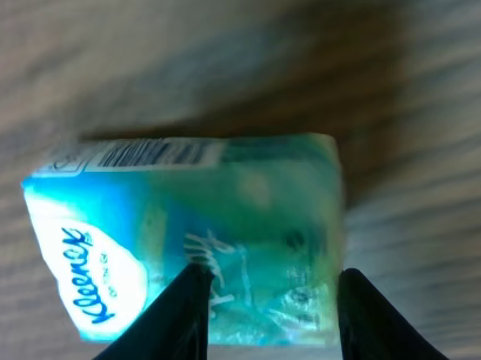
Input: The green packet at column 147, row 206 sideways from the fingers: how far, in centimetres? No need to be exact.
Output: 3 left
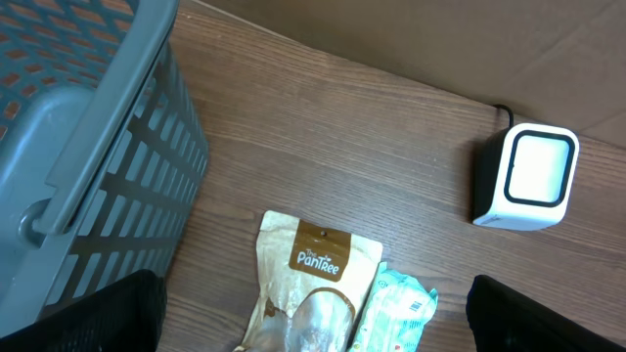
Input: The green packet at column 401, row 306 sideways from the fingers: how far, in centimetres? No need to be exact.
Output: 10 right
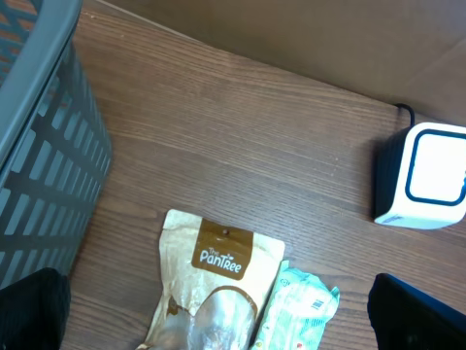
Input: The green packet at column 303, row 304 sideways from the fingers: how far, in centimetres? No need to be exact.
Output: 10 right
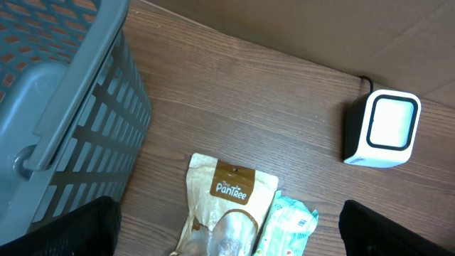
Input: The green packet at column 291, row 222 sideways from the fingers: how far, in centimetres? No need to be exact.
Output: 10 right
